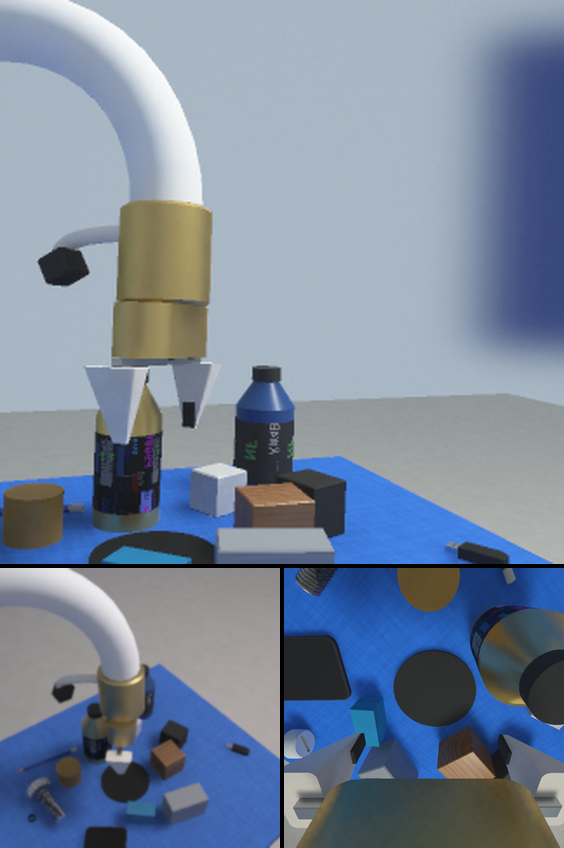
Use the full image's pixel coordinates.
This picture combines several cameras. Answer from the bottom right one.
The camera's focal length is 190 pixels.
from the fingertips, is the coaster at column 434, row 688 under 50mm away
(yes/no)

no

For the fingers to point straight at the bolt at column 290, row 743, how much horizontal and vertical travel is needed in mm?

176mm left, 59mm down

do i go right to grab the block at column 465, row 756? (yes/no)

yes

